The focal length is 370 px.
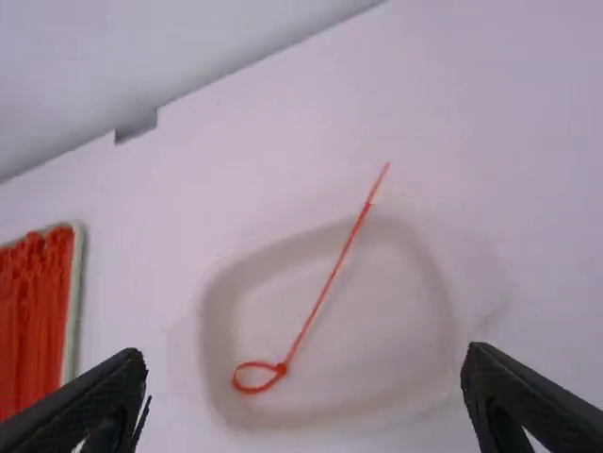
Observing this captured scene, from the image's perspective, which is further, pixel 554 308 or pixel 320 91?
pixel 320 91

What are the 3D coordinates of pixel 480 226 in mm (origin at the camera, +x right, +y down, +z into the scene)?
(134, -4, 279)

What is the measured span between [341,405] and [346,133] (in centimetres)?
23.6

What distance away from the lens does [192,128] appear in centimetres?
43.0

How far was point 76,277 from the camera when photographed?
0.389 m

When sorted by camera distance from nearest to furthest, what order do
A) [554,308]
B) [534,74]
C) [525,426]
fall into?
[525,426], [554,308], [534,74]

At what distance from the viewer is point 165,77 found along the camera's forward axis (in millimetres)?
451

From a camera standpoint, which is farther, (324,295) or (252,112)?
(252,112)

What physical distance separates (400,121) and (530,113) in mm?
104

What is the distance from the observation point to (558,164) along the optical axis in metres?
0.277

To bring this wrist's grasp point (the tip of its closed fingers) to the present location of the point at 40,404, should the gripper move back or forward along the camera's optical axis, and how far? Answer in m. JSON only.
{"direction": "back", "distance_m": 0.029}

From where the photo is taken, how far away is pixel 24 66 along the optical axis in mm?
408

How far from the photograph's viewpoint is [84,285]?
0.390m

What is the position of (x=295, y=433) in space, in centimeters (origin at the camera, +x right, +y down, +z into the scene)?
(-0.5, 13.1, 23.8)

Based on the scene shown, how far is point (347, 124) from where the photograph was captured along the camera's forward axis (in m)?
0.358

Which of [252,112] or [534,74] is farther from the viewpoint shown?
[252,112]

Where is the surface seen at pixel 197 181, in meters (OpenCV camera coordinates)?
(-0.112, -0.052, 0.394)

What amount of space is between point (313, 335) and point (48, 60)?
1.359ft

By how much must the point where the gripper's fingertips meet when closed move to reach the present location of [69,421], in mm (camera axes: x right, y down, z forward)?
(-42, -1, -30)

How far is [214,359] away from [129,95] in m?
0.358

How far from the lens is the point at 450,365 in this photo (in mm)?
224

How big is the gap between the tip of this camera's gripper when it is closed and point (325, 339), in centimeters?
19.6

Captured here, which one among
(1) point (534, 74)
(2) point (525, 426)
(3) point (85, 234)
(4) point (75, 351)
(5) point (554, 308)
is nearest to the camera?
(2) point (525, 426)

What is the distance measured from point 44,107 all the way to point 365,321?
464 mm

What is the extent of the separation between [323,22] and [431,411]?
1.339 feet

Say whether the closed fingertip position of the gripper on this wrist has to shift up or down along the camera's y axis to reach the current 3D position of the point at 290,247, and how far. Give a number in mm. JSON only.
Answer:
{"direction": "up", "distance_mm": 21}

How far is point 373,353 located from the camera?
26.8 centimetres
